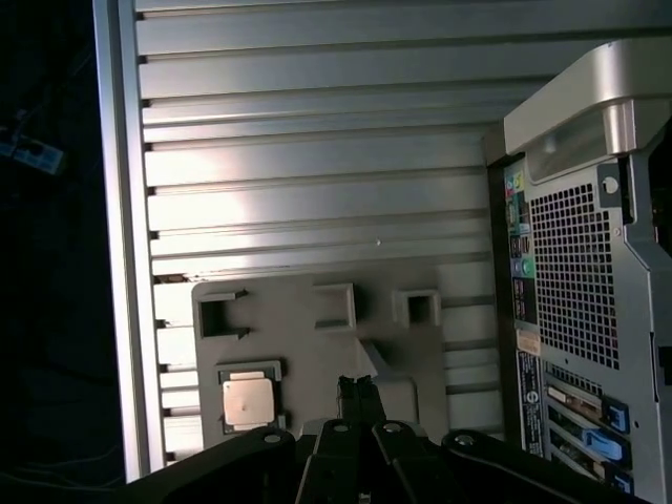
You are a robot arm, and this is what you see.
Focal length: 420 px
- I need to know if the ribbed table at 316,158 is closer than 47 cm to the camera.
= Yes.
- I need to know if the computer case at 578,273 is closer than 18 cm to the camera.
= No.
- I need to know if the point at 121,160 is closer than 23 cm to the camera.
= No.
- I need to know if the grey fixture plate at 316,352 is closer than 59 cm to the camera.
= Yes.
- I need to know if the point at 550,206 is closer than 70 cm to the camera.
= Yes.
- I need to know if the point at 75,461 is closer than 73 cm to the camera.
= No.
